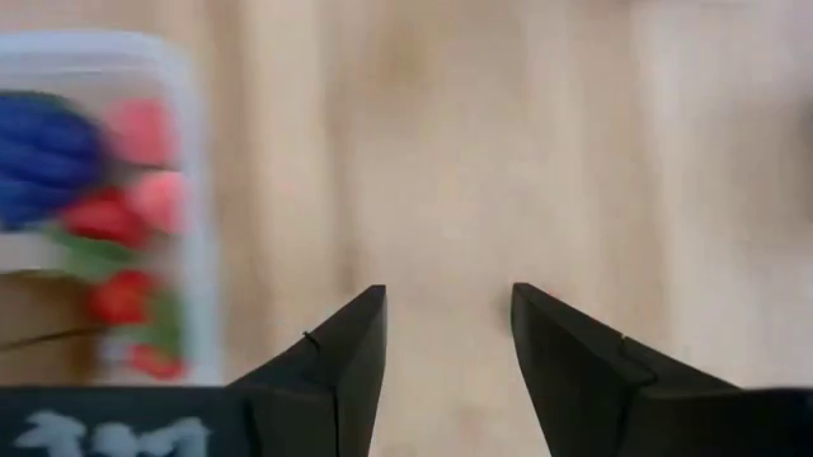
Which of the red cherry at [120, 297] or the strawberry at [99, 217] leaves more empty space between itself and the bottom of the image? Answer: the strawberry
Where should a robot be, left or right of the red cherry at [120, 297], to push it away from the side edge of the picture it's nearest? Answer: left
